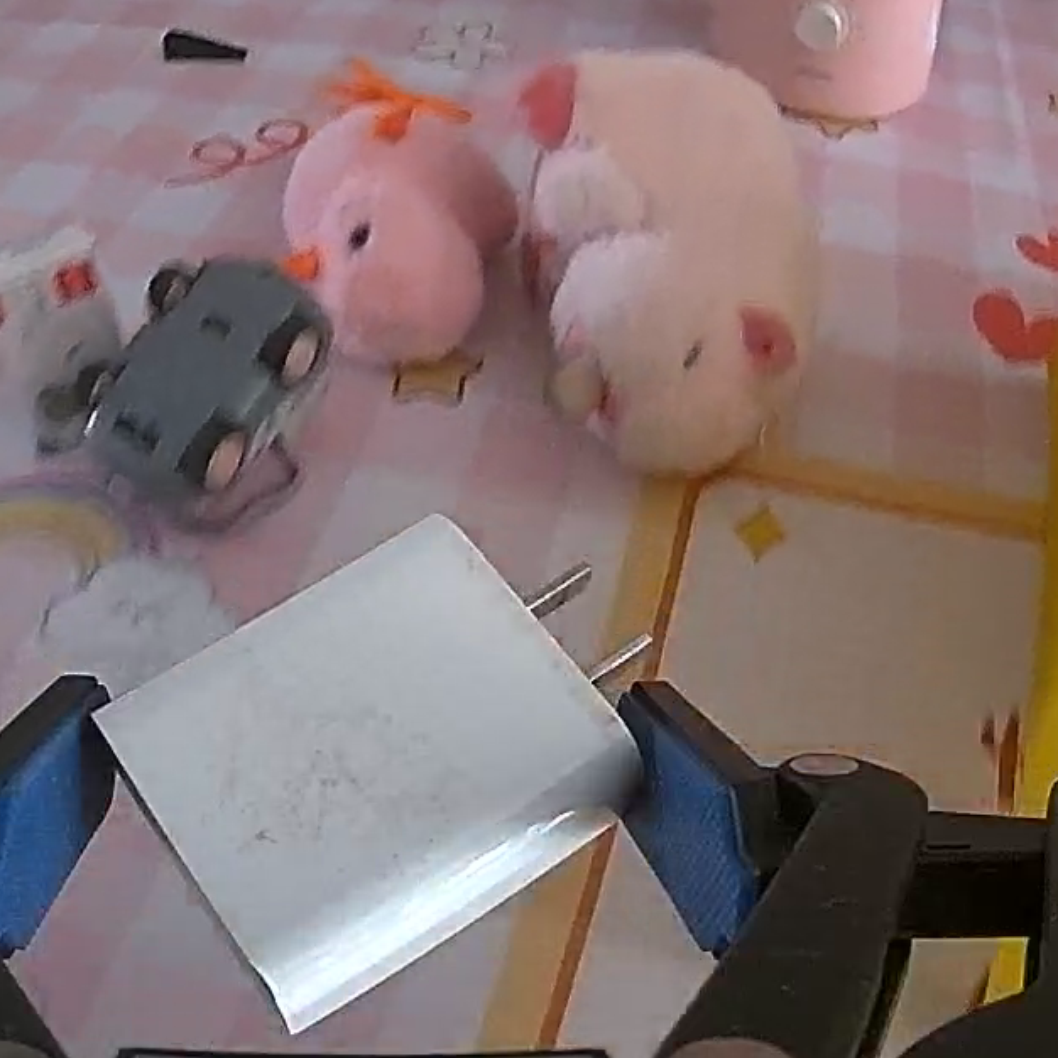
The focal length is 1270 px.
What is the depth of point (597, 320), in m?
0.28
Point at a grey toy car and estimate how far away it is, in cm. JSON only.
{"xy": [208, 392], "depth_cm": 27.4}
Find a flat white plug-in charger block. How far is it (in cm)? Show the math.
Position in the image: (386, 773)
Edge pixels: (190, 879), (556, 642)
Apparent size = sqrt((556 - 190)**2 + (879 - 642)**2) = 436 px
Actual size ~ 4.4 cm
Depth = focal length * actual size / apparent size = 1270 * 4.4 / 436 = 12.8 cm
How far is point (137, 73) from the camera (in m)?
0.47
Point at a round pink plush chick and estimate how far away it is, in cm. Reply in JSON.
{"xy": [394, 247], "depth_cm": 31.3}
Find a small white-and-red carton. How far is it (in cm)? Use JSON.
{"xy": [46, 305], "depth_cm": 29.4}
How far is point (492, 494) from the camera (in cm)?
30.2
